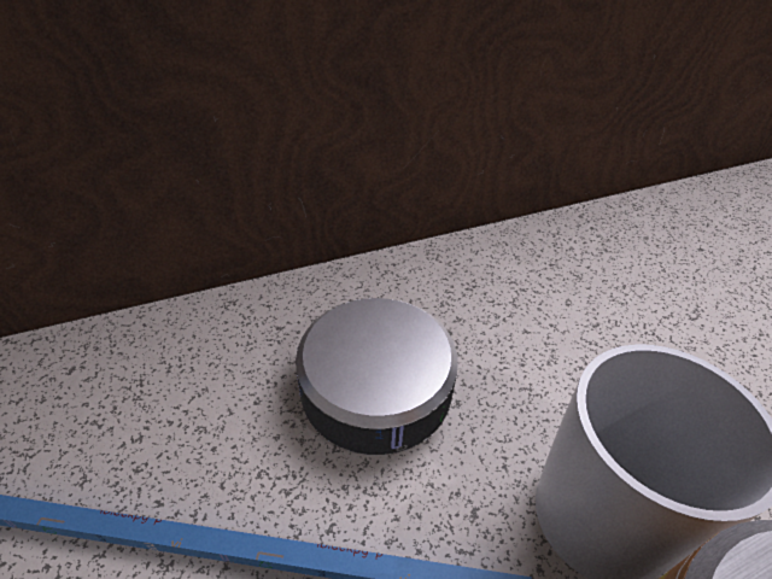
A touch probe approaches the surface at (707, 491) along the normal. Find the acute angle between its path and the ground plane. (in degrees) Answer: 3 degrees
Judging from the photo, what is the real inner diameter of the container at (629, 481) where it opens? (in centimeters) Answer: 6.4 centimeters
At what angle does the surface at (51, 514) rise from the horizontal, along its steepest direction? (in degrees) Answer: 0 degrees
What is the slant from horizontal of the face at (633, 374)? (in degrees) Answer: 88 degrees
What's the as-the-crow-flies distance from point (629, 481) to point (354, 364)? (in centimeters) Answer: 13.5 centimeters
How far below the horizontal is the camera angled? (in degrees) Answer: 45 degrees
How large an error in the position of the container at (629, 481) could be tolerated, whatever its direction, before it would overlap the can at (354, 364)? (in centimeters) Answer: 5.3 centimeters
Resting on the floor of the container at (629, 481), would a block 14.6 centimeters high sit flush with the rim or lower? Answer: No
